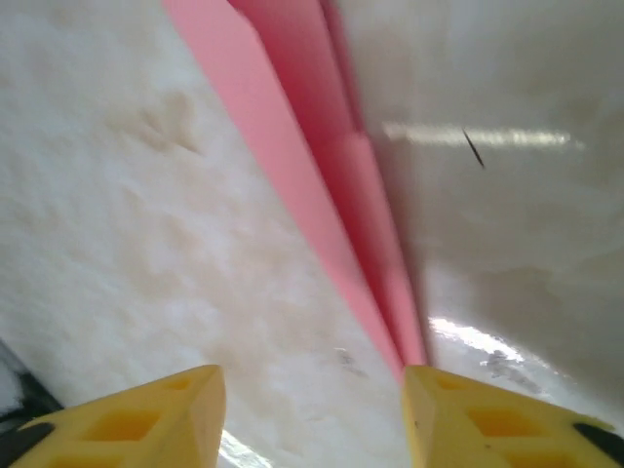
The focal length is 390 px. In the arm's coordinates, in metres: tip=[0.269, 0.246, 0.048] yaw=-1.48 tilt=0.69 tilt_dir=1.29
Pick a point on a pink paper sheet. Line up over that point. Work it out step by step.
Pink paper sheet: pixel (265, 53)
Where the gripper would land: (387, 327)
Offset right in the image ≈ -0.044 m
Offset up in the image ≈ 0.087 m
Image right, in the arm's axes = (cos(yaw), sin(yaw)) = (cos(-1.48), sin(-1.48)) = (0.091, -0.996)
Image up, in the arm's axes = (-sin(yaw), cos(yaw)) = (0.996, 0.091)
Move = offset right × image right + offset up × image up = -0.044 × (0.091, -0.996) + 0.087 × (0.996, 0.091) = (0.083, 0.052) m
New position = tip + move = (0.269, 0.246) + (0.083, 0.052) = (0.352, 0.298) m
Distance to move = √(0.083² + 0.052²) = 0.098 m
Already lined up (within 0.02 m)? 0.098 ≥ 0.02, so no
